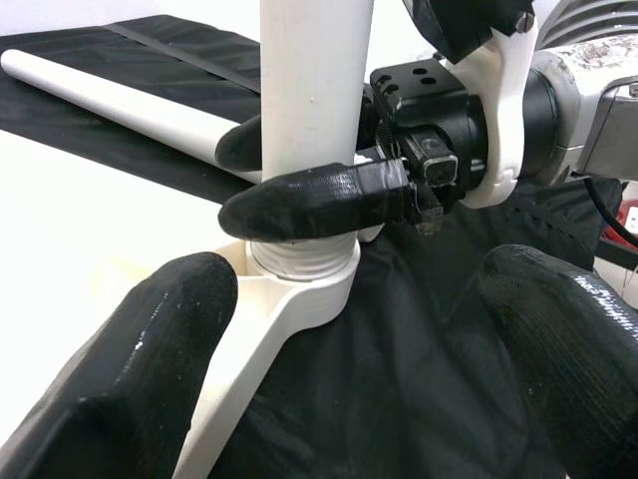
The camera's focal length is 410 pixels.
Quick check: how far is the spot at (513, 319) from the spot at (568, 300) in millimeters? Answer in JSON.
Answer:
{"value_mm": 16}
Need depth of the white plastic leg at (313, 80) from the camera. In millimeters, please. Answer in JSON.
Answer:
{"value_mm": 134}
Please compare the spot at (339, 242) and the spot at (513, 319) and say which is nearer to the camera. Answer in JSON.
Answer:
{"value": "spot at (513, 319)"}
